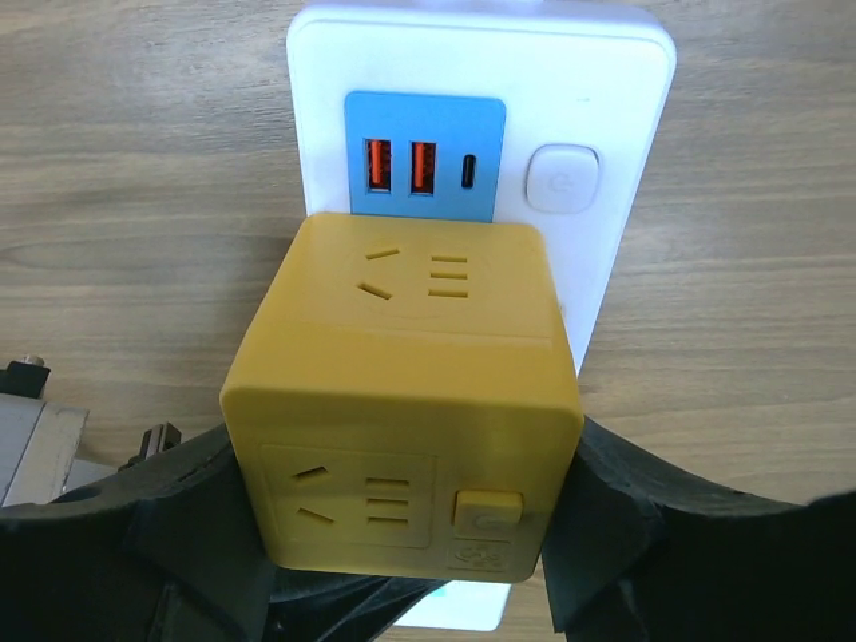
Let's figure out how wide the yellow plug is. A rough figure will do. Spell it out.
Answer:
two inches
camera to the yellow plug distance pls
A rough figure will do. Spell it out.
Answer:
three inches
